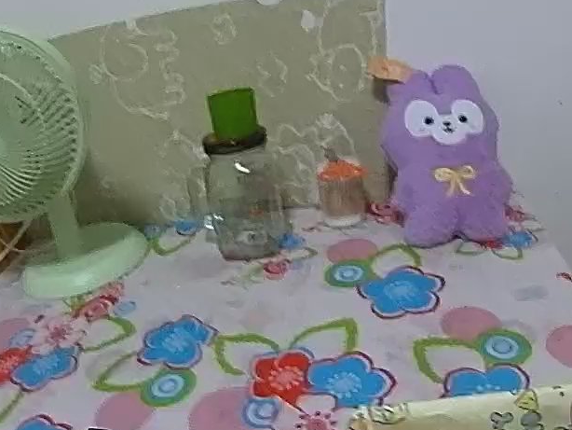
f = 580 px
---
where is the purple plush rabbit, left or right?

Right

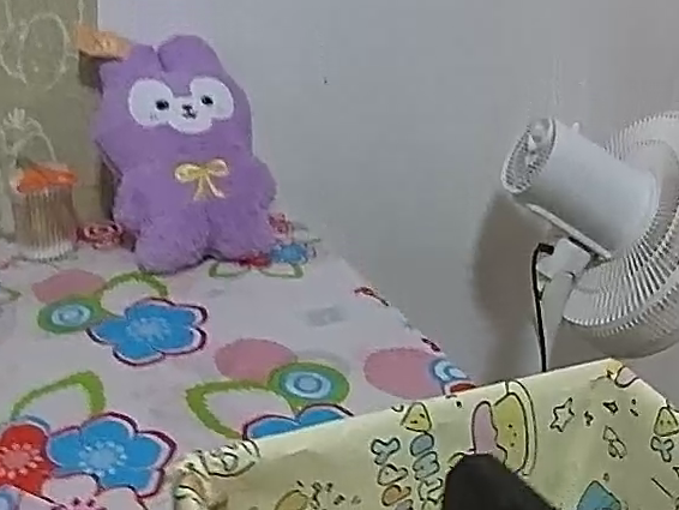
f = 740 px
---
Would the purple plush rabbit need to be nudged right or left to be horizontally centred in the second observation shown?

Right

